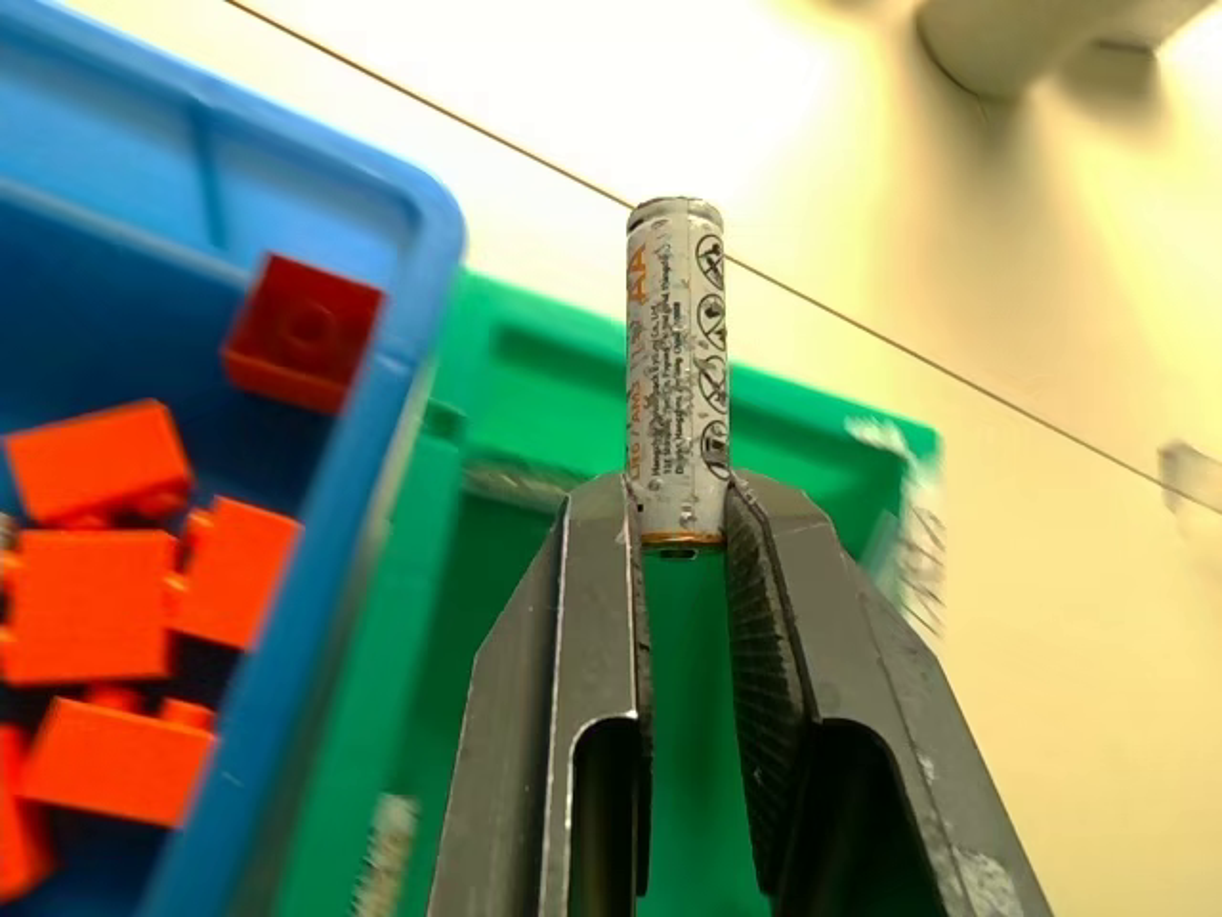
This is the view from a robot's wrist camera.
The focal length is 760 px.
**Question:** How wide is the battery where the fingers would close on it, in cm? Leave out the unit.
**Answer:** 1.4

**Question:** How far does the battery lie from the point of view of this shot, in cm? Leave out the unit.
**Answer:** 10.0

